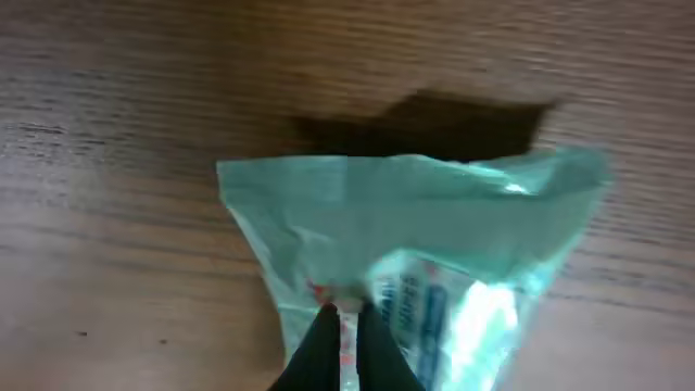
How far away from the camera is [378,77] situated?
0.082 meters

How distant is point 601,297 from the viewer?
0.120 m

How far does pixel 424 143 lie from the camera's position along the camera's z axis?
0.091m

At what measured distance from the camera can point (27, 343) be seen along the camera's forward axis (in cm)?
14.2

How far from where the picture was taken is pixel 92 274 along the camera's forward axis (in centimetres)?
11.9

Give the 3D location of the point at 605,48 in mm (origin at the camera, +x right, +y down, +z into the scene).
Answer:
(58, -32, 77)

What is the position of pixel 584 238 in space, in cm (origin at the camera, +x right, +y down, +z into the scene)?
(7.3, 1.3, 10.7)

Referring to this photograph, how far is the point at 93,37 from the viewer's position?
0.257 ft

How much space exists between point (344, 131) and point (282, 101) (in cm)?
1.7

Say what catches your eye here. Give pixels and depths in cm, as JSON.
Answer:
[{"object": "teal plastic packet", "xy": [436, 217], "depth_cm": 8.6}]

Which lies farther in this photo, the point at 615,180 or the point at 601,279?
the point at 601,279

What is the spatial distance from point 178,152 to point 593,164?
0.106 metres

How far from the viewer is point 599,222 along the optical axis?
10.3 centimetres

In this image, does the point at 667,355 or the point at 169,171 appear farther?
the point at 667,355

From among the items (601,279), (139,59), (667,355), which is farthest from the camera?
(667,355)

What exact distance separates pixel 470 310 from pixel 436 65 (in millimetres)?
60

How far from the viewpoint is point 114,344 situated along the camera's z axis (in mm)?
141

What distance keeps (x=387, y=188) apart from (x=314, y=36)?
3.8 cm
